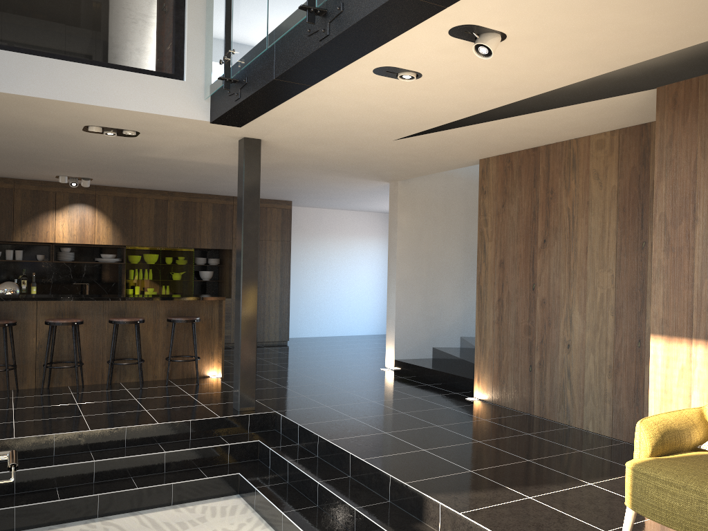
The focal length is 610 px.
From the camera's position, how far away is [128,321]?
6.97 m

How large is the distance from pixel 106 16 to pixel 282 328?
18.4 metres

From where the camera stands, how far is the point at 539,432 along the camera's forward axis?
18.0ft

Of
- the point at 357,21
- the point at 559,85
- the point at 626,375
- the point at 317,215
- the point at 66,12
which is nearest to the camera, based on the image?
the point at 357,21

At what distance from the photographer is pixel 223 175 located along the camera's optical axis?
8.52 meters

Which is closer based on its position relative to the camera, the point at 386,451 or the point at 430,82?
the point at 430,82

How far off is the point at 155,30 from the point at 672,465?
77.2ft

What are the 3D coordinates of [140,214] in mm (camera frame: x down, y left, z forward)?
(-987, 3553, 10214)

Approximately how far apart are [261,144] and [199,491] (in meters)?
3.27

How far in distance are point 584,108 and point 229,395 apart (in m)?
4.57

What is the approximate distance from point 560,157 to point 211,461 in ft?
14.1

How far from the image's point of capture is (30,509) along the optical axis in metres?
4.51

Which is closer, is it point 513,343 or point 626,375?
point 626,375

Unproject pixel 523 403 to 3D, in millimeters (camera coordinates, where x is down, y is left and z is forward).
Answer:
(1322, -1732, 6256)

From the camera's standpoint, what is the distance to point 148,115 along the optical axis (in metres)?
5.24

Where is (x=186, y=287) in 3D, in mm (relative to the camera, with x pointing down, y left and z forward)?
(240, 3012, 11015)

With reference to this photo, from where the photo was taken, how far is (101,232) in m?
9.92

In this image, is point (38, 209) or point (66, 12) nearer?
point (38, 209)

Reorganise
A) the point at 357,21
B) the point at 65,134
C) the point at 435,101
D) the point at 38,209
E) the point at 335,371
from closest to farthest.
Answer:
the point at 357,21 → the point at 435,101 → the point at 65,134 → the point at 335,371 → the point at 38,209

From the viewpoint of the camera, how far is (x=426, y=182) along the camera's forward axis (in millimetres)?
8880

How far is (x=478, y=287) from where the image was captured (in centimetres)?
688

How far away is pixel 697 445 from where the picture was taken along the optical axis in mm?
3326

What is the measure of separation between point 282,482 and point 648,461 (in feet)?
9.89
